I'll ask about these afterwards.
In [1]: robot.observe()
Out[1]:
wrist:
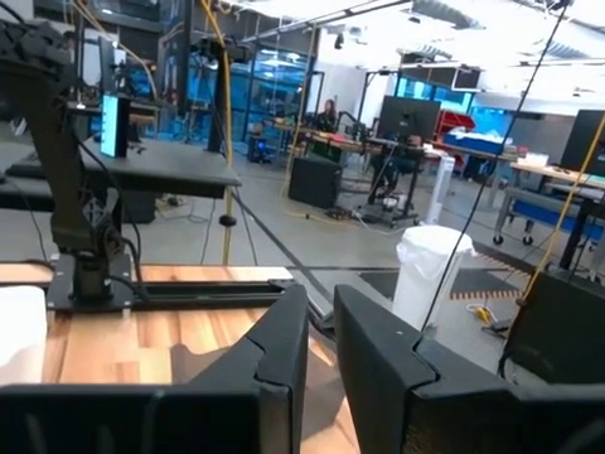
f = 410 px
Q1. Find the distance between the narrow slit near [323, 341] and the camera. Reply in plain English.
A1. About 0.55 m from the camera.

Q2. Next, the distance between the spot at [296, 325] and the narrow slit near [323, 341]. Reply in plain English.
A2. Close to 0.49 m.

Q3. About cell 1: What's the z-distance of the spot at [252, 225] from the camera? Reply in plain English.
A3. Looks like 3.80 m.

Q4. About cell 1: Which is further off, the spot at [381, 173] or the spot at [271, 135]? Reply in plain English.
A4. It would be the spot at [271, 135].

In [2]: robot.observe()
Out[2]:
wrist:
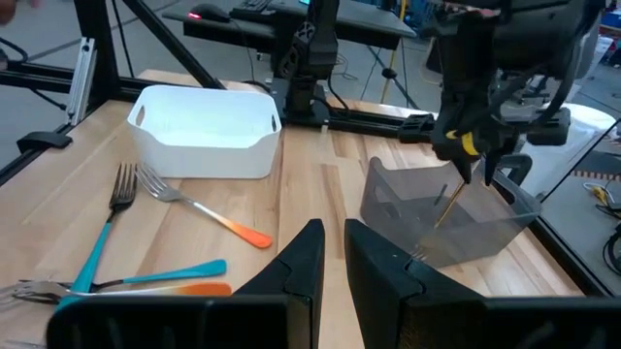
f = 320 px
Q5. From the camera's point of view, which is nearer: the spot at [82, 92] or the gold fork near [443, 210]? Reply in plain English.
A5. The closer one is the gold fork near [443, 210].

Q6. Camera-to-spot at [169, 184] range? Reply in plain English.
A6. Around 0.42 m.

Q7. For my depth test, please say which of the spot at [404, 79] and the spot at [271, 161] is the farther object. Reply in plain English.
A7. The spot at [404, 79] sits farther back.

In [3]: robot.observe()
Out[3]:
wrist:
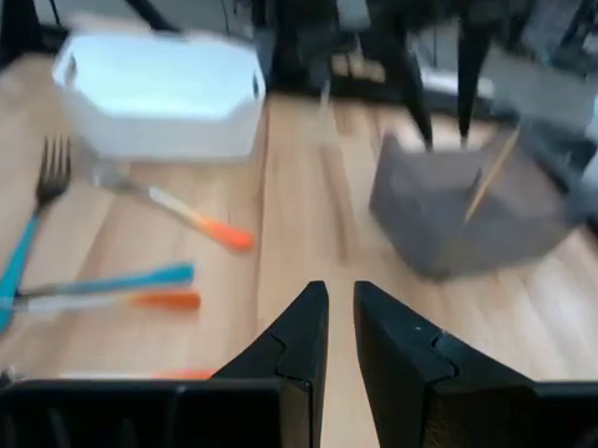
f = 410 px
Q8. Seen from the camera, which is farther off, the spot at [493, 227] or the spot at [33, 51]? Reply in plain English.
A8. That would be the spot at [33, 51].

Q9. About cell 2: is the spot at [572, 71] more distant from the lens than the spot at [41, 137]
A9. no

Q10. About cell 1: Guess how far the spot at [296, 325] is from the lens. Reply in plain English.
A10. Somewhere near 0.08 m.

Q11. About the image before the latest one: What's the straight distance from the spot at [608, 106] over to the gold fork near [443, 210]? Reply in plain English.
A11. Estimated: 4.78 m.

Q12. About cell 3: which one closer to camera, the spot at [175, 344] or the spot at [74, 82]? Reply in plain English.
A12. The spot at [175, 344] is the nearer one.

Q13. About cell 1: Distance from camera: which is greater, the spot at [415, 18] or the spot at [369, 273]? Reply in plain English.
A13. That would be the spot at [415, 18].

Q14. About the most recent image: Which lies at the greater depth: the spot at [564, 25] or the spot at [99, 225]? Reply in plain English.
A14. The spot at [564, 25] is further.

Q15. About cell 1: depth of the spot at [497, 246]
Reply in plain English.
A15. Looks like 4.45 m.

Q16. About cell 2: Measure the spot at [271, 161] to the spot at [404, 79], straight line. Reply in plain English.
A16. Around 3.81 m, point to point.

